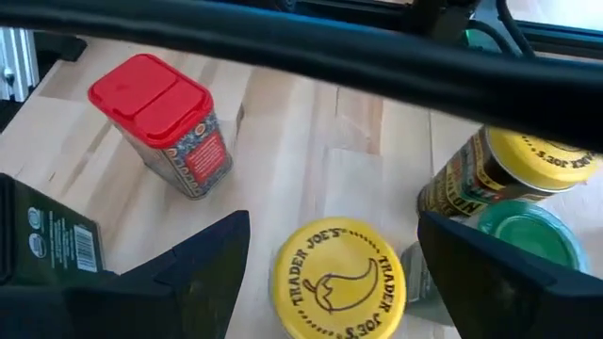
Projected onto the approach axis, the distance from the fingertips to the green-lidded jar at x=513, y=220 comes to 0.01 m.
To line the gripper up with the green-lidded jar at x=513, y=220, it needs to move 0.07 m right.
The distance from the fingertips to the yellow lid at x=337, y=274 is 0.02 m.
